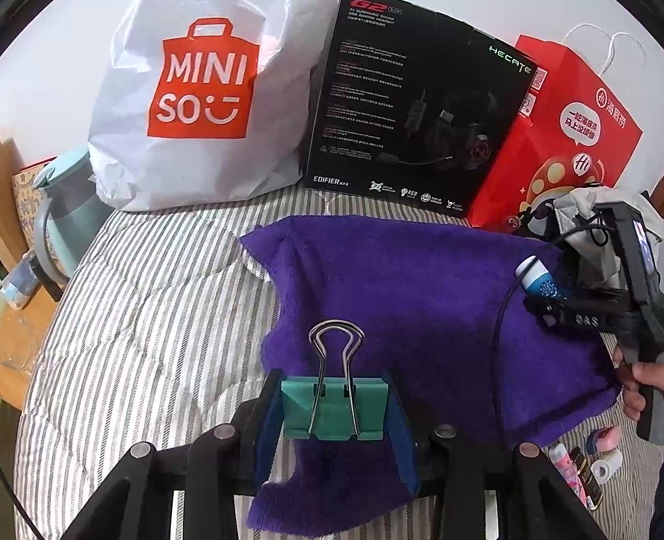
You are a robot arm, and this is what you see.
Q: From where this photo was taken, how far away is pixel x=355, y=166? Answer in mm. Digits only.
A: 306
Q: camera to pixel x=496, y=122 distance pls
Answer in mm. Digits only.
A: 249
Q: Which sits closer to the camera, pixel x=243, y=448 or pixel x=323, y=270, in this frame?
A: pixel x=243, y=448
